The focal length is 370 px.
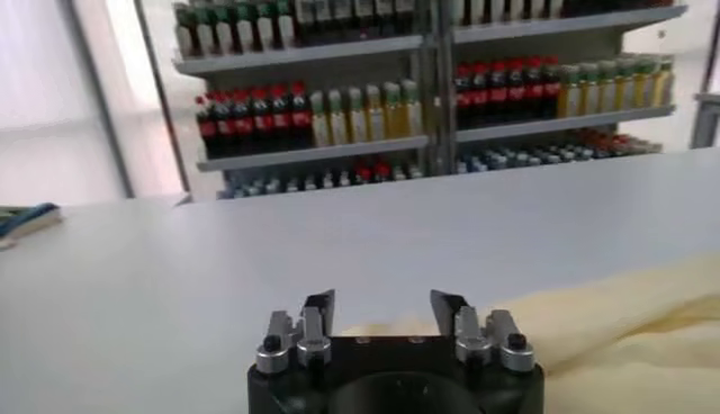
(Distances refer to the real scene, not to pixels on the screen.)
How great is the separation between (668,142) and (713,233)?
2.139 meters

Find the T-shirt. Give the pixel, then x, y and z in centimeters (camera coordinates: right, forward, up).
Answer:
[630,325], at (19.6, 26.7, -8.2)

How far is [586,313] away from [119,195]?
7.764 ft

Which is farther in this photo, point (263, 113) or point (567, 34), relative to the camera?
point (567, 34)

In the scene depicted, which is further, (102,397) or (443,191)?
(443,191)

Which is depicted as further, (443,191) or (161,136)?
(161,136)

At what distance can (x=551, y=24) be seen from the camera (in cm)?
132.9

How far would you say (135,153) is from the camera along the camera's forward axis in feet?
6.819

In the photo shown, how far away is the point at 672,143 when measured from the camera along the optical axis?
2013 millimetres

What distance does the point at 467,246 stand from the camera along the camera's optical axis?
40.9 cm

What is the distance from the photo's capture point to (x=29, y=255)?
20.12 inches

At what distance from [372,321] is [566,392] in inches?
5.72

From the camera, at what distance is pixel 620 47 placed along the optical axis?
1.699 meters

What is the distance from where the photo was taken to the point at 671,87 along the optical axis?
4.734 ft

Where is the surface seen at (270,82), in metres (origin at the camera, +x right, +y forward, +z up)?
(-0.394, 1.626, 0.572)

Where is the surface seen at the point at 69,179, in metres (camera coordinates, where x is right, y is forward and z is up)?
(-1.599, 2.019, 0.185)

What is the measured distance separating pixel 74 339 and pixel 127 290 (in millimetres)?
76

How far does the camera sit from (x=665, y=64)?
55.87 inches
